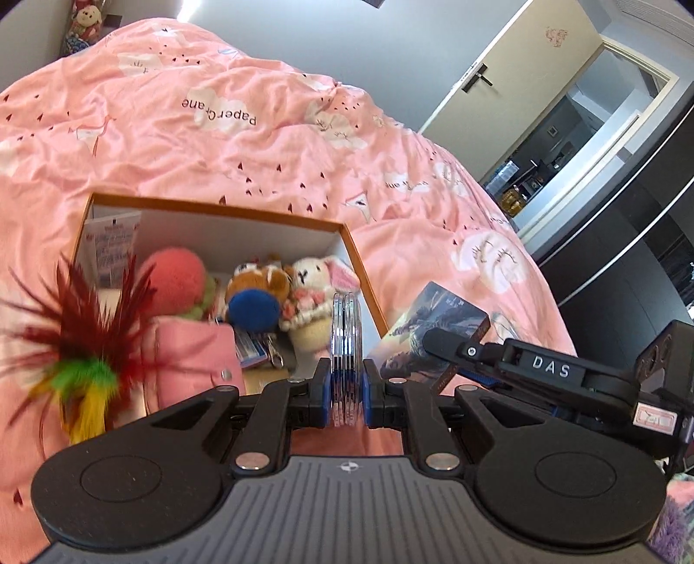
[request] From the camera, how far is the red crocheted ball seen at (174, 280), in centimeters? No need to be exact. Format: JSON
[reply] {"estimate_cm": 29}
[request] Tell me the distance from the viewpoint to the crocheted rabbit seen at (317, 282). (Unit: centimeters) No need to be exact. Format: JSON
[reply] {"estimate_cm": 37}
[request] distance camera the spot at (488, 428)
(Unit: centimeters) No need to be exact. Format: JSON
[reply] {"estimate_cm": 7}
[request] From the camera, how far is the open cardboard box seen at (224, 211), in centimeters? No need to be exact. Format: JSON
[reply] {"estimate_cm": 31}
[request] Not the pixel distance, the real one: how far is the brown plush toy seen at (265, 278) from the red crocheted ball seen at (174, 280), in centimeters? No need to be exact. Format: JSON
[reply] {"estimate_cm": 9}
